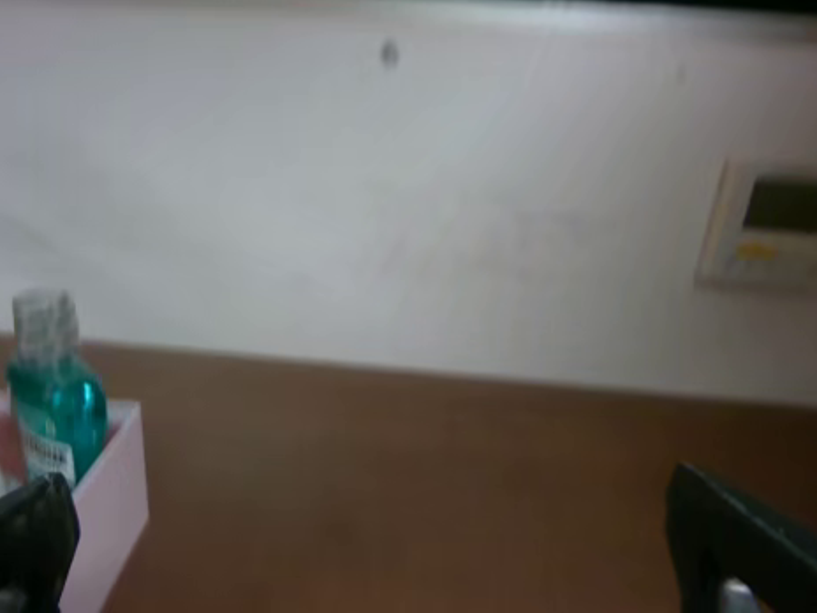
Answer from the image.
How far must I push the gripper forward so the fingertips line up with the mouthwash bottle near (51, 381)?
Roughly 8.1 in.
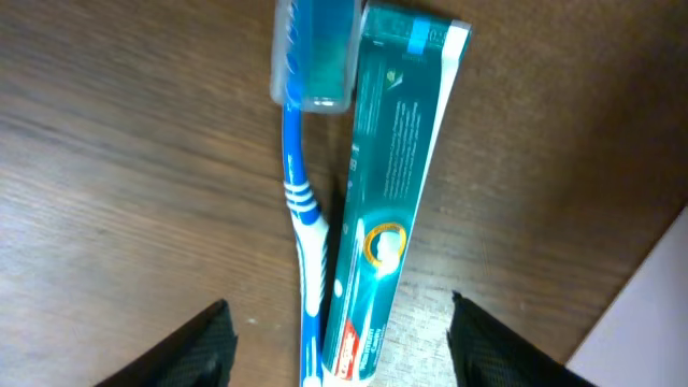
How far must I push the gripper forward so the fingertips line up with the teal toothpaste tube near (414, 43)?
Roughly 1.6 in.
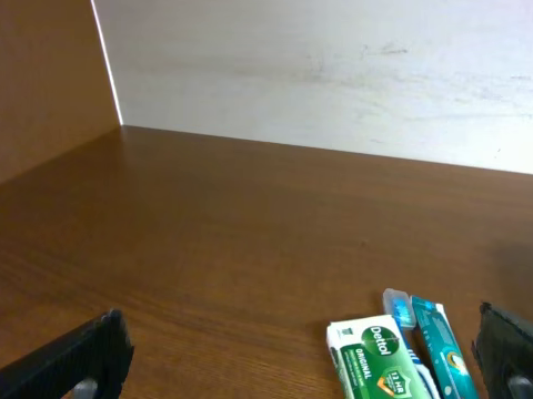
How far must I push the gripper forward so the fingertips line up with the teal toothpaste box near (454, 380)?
Roughly 3.8 in.
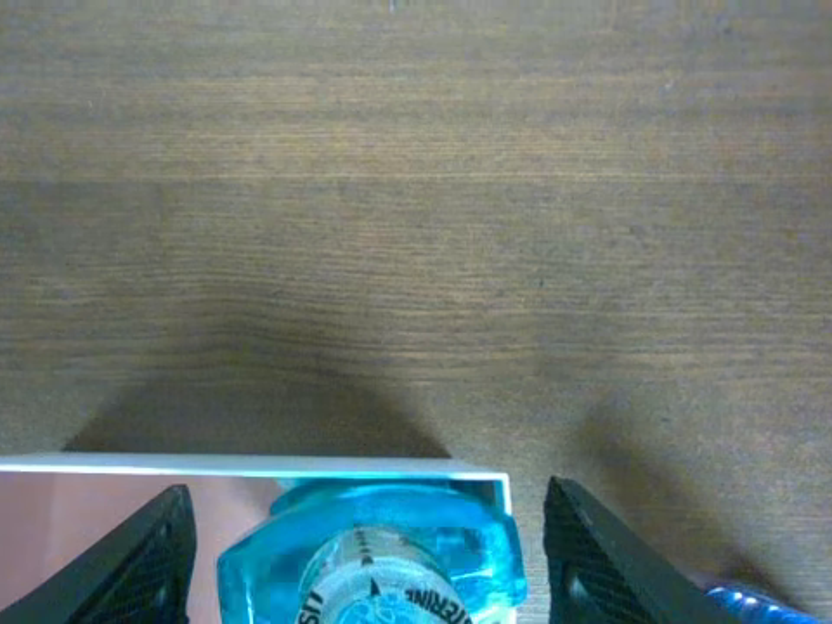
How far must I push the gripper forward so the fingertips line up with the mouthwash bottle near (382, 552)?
Roughly 0.2 in.
